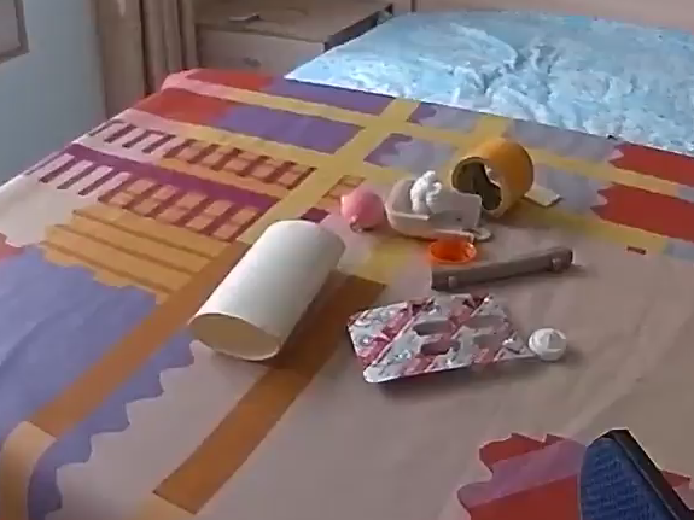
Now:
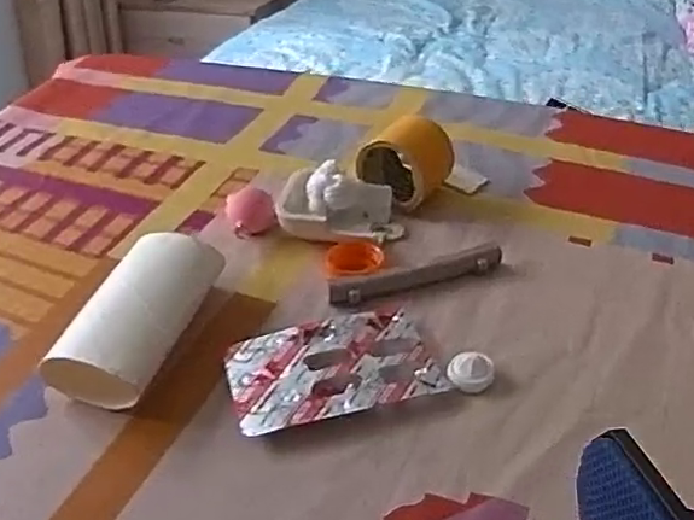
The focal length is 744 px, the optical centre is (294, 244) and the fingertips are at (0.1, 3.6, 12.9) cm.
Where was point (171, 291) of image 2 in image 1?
[303, 267]
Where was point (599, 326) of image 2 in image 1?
[649, 317]
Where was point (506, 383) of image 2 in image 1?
[575, 355]
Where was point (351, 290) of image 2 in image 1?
[450, 276]
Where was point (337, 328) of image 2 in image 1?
[439, 305]
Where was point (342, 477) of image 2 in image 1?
[444, 419]
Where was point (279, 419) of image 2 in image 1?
[395, 370]
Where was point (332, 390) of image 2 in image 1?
[437, 351]
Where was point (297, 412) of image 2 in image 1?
[409, 366]
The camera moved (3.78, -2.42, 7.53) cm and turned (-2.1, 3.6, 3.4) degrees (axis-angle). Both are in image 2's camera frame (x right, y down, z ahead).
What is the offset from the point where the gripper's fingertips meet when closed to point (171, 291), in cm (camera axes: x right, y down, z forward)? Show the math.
In image 1: (303, 267)
Lens distortion: small
Without the rotation = (303, 267) rotated by (2.1, -3.6, -3.4) degrees = (257, 241)
Parallax in x = 257 − 171 = 86 px
Pixels from centre = 257 − 294 = -37 px
Depth = (focal length × move right − pixels from centre × move ahead) / parallax = (744 × 3.78 − (-37) × 7.53) / 86 = (2812.32 − (-278.61)) / 86 = 3090.93 / 86 = 35.9 cm
Right of the camera = (x − centre x) × depth / focal length = (171 − 294) × 35.9 / 744 = -5.9 cm
Down from the camera = (y − centre y) × depth / focal length = (291 − 244) × 35.9 / 744 = 2.3 cm
Offset = (right, down, depth) − fingertips = (-5.9, 2.3, 35.9) − (0.1, 3.6, 12.9) = (-6.0, -1.3, 23.0) cm
Would closing now pinch that exact spot? no
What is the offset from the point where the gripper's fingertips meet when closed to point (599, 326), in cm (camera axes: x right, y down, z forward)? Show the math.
In image 1: (649, 317)
Lens distortion: noticeable, but triangulation still works here
Without the rotation = (649, 317) rotated by (2.1, -3.6, -3.4) degrees = (595, 269)
Parallax in y = 269 − 326 = -57 px
Pixels from centre = 269 − 244 = 25 px
Depth = (focal length × move down − pixels from centre × move ahead) / parallax = (744 × (-2.42) − 25 × 7.53) / (-57) = (-1800.48 − 188.25) / (-57) = -1988.73 / (-57) = 34.9 cm
Right of the camera ≈ 15.3 cm
Down from the camera ≈ 4.1 cm
Offset = (right, down, depth) − fingertips = (15.3, 4.1, 34.9) − (0.1, 3.6, 12.9) = (15.2, 0.5, 22.0) cm
Would closing now pinch that exact spot? no
